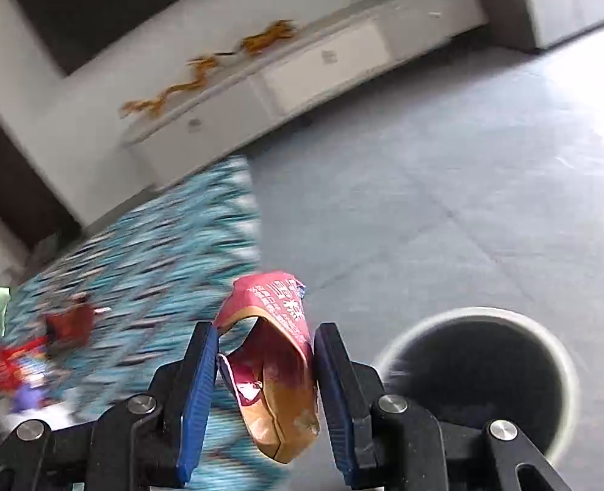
is the camera less than 200 millimetres away from the spot at column 330, row 352
Return a boolean. Answer: true
Camera-to-spot at column 134, row 332 range? Don't use digits. Answer: three hundred sixteen millimetres
Guess how far the spot at column 55, row 138 is from the lens. Don't use digits. Answer: one thousand five hundred fifty-seven millimetres
Less than 1600 millimetres between the lens and the spot at column 330, row 217? Return a boolean. Answer: true
Tell me the distance between the camera and the spot at column 563, row 252. Don't use digits. Answer: six hundred eighty-eight millimetres
